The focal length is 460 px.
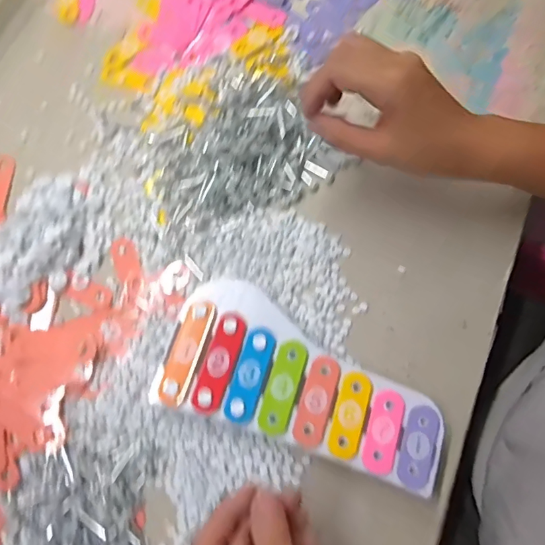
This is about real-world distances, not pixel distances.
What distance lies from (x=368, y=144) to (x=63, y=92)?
13.24 inches

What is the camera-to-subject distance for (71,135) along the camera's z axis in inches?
18.42

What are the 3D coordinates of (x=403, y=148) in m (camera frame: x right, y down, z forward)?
(0.096, -0.090, 0.333)

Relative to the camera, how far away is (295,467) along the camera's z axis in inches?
14.64

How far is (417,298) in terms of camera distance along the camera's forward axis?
422 millimetres

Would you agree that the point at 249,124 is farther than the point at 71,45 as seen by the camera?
No

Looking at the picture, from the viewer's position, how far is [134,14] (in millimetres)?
499

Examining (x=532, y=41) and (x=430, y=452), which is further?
(x=532, y=41)

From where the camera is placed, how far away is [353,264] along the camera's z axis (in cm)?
42.8

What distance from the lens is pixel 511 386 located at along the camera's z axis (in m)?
0.47

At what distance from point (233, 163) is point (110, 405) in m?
0.24

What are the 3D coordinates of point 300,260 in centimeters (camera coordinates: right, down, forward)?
(2.6, -1.1, 42.1)

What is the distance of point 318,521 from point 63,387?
238mm

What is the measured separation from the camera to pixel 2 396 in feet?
1.26

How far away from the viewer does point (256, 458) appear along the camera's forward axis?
0.38m

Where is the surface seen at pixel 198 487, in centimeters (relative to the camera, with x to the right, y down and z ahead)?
(-6.1, 17.7, 37.6)

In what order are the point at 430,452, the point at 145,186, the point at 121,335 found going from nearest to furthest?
the point at 430,452 → the point at 121,335 → the point at 145,186

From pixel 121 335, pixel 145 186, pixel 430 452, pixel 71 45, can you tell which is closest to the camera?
pixel 430 452

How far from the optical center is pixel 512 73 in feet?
1.57

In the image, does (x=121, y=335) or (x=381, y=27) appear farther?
(x=381, y=27)

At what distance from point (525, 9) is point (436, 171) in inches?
11.24

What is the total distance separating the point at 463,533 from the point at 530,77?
1.491 ft

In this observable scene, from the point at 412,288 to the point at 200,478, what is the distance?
0.25 meters
